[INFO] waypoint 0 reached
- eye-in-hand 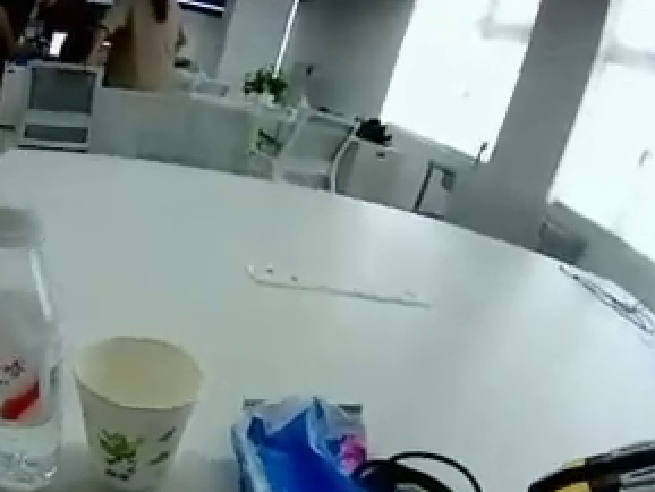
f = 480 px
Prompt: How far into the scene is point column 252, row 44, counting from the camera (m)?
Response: From the lens, point column 252, row 44 is about 5.78 metres away.

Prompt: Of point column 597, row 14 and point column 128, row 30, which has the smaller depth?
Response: Measured from the camera, the closer of point column 597, row 14 and point column 128, row 30 is point column 128, row 30.

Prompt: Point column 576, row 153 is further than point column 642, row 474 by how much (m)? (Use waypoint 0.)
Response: The depth of point column 576, row 153 minus the depth of point column 642, row 474 comes out to 2.59 metres.

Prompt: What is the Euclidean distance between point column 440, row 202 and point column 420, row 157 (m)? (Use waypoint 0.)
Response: A straight line from point column 440, row 202 to point column 420, row 157 would be 0.63 metres long.

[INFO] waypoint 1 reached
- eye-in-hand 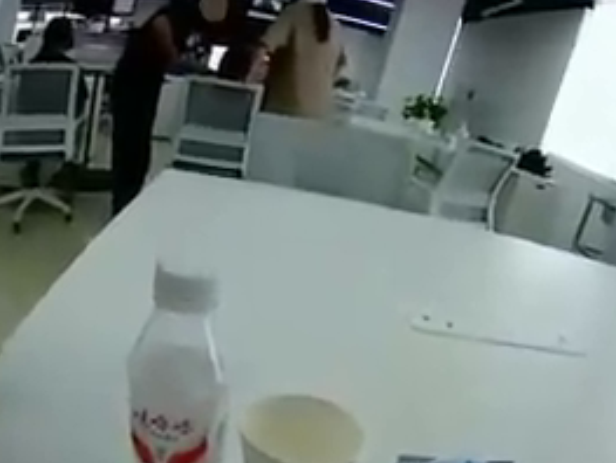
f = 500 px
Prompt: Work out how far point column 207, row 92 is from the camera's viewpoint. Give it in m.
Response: Point column 207, row 92 appears at a camera distance of 2.72 metres.

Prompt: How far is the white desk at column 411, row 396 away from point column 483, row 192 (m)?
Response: A string stretched from the white desk at column 411, row 396 to point column 483, row 192 would measure 2.49 metres.

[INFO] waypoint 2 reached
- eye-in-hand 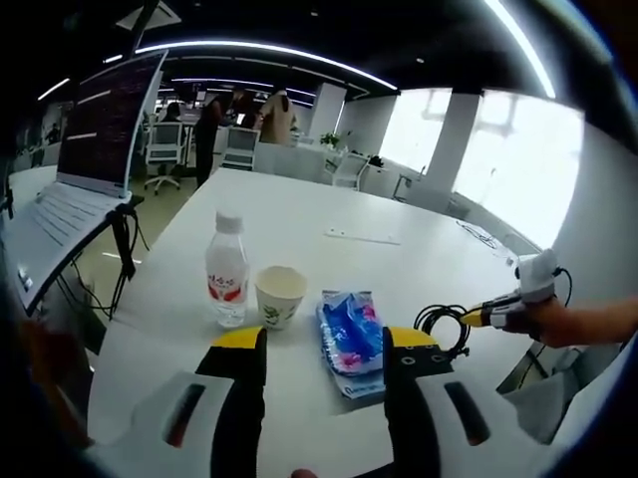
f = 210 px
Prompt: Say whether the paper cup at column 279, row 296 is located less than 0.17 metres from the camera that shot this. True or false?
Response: False

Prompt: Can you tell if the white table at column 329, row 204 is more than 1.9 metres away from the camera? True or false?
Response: False

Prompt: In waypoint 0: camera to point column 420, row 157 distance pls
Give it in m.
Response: The range from the camera to point column 420, row 157 is 3.93 metres.

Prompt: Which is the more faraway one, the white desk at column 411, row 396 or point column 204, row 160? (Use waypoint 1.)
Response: Out of the white desk at column 411, row 396 and point column 204, row 160, the one further from the camera is point column 204, row 160.

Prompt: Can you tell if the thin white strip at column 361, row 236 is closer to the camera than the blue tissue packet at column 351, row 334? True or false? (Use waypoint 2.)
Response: False

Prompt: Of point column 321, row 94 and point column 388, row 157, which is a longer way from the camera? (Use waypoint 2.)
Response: Between point column 321, row 94 and point column 388, row 157, the one lying at greater depth is point column 321, row 94.

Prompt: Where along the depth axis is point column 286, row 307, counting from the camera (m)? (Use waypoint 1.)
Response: From the lens, point column 286, row 307 is about 0.60 metres away.

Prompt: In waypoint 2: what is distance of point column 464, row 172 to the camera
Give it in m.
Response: Looking through the camera, point column 464, row 172 is about 2.49 metres away.

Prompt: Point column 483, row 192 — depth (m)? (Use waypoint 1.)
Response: In camera coordinates, point column 483, row 192 has a depth of 2.75 metres.

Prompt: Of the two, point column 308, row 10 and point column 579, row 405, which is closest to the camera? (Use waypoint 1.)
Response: Of point column 308, row 10 and point column 579, row 405, the one in front from the camera's view is point column 579, row 405.

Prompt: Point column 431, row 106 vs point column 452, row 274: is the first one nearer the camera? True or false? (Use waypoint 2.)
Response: False

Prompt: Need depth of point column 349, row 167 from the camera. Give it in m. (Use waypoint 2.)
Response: The distance from the camera to point column 349, row 167 is 2.67 metres.

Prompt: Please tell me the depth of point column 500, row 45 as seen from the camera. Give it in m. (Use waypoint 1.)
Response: The camera is separated from point column 500, row 45 by 5.67 metres.

